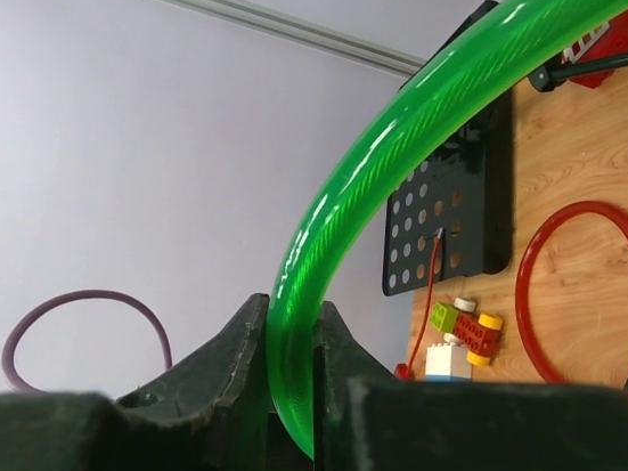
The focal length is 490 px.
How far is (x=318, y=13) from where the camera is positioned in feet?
2.892

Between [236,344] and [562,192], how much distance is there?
1.745 ft

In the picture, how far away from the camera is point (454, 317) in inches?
25.00

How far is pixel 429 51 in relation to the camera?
931 mm

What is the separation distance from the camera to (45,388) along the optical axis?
28.22 inches

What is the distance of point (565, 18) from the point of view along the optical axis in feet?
0.271

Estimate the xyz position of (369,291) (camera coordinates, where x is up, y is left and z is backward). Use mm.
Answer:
(-99, -99, -867)

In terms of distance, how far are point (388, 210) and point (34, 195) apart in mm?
577

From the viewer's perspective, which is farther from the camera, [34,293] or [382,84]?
[382,84]

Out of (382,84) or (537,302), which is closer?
(537,302)

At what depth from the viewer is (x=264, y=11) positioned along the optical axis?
2.935ft

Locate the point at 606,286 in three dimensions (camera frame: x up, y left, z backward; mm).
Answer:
(-48, -274, -455)

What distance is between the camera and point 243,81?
34.94 inches

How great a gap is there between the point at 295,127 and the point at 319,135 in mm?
47

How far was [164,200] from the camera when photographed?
2.666 feet

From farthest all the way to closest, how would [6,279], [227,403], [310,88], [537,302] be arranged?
[310,88] > [6,279] > [537,302] > [227,403]

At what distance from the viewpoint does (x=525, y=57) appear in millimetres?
86

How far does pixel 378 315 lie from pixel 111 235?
46.9 cm

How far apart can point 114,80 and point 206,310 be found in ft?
1.369

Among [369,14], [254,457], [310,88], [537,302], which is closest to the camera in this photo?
[254,457]

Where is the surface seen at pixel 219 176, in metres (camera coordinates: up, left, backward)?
(0.102, 0.163, -0.845)

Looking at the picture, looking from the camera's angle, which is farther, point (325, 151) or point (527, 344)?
point (325, 151)

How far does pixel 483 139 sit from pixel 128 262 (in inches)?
22.19
